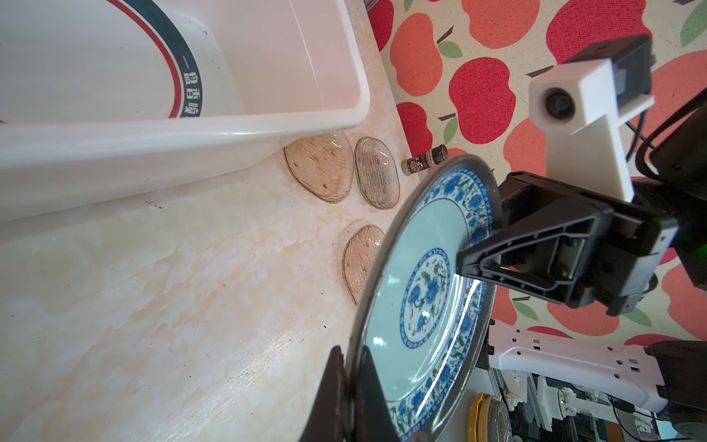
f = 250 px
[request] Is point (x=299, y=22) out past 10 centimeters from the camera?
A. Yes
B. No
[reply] A
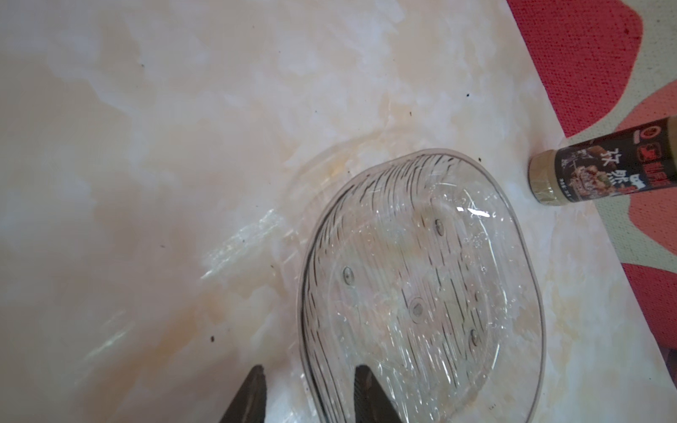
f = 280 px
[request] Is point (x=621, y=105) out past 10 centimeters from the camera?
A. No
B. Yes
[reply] B
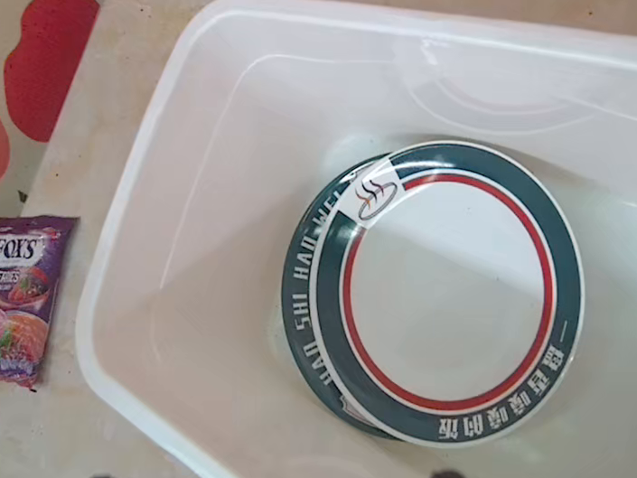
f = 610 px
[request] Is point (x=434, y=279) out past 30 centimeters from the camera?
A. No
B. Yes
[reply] B
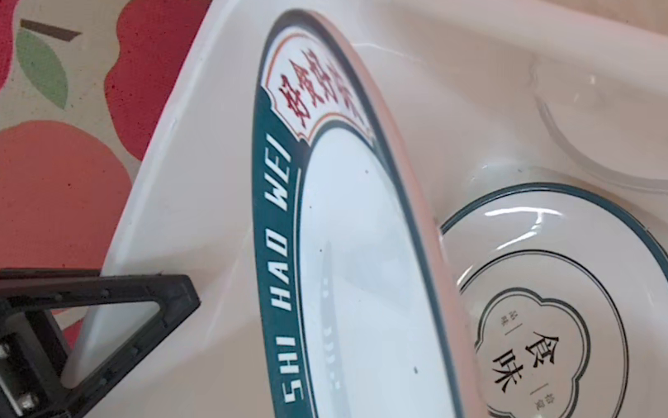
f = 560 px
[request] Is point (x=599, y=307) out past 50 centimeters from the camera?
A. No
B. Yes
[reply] A
